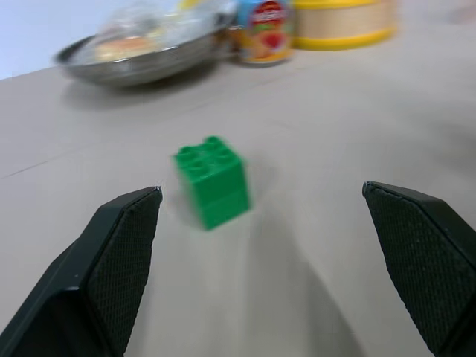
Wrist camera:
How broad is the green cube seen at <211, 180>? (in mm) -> About 32 mm.
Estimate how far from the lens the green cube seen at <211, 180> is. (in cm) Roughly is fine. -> About 16 cm.
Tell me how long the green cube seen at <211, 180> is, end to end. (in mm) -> About 48 mm.
